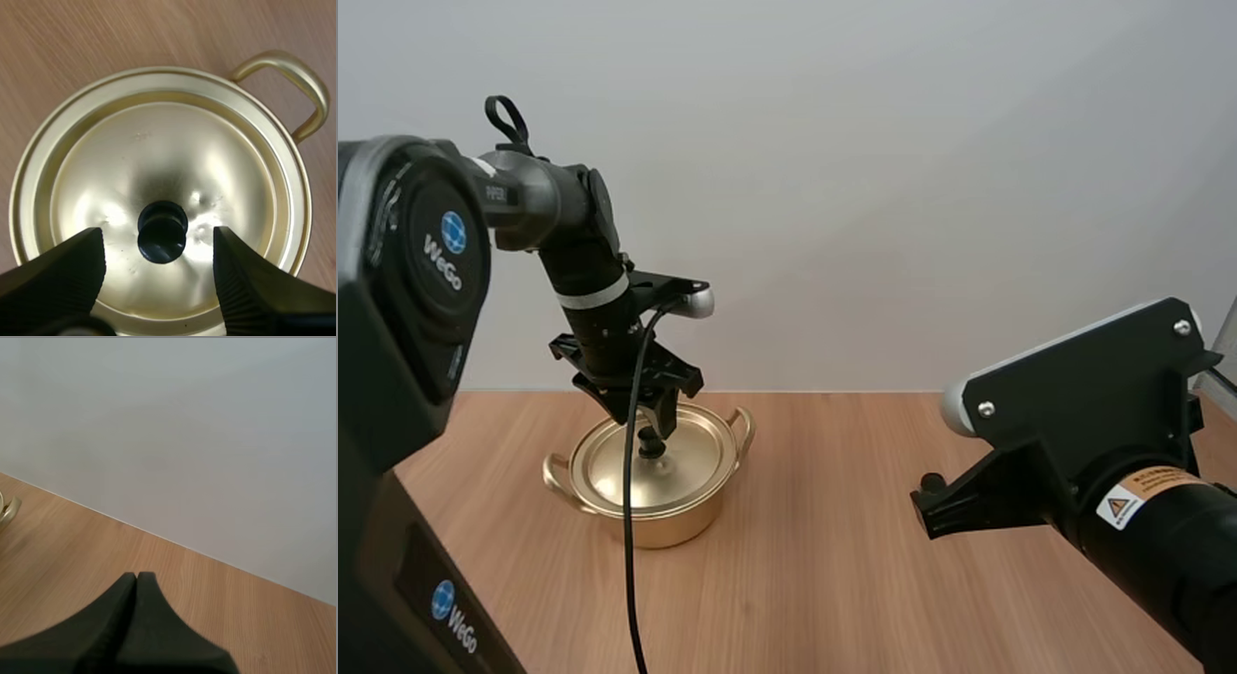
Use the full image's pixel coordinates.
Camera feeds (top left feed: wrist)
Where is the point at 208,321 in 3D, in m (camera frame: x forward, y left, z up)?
(0.158, -0.024, -0.090)

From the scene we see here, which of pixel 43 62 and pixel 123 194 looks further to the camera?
pixel 43 62

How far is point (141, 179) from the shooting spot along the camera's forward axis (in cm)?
15.4

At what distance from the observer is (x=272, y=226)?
162mm

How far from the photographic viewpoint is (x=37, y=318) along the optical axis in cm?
7.6

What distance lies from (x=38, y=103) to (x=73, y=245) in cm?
15.2

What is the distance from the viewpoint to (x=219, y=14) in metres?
0.206

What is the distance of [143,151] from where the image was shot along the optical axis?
154 millimetres

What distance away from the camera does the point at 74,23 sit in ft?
0.677

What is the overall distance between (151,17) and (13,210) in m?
0.164

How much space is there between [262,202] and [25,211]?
0.443ft

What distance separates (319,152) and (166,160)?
5.72 inches

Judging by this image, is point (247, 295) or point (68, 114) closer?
point (247, 295)

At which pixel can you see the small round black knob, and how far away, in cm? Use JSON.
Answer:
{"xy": [163, 232], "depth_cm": 12.8}

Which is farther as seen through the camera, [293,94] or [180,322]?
[293,94]

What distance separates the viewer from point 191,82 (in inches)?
5.81

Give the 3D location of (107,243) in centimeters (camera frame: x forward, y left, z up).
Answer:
(15.7, 3.4, -4.3)

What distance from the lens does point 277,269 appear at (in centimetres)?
7.4
